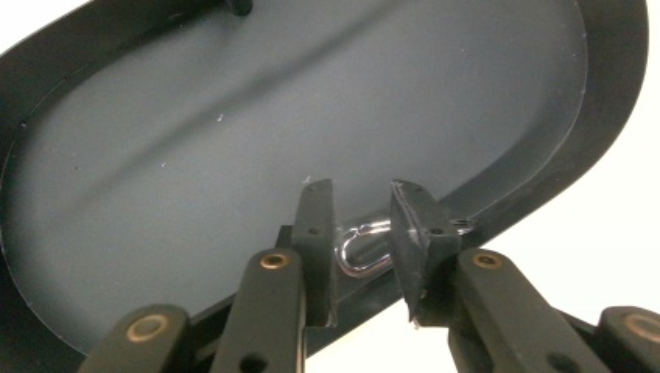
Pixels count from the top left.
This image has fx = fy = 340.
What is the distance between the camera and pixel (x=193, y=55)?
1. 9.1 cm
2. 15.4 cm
2
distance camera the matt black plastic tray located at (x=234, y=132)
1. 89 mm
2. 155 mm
2
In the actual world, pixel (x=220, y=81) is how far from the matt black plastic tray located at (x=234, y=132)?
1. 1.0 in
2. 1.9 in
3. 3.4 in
1
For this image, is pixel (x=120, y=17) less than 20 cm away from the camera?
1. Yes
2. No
1
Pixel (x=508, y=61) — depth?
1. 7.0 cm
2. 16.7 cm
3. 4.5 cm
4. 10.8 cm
2
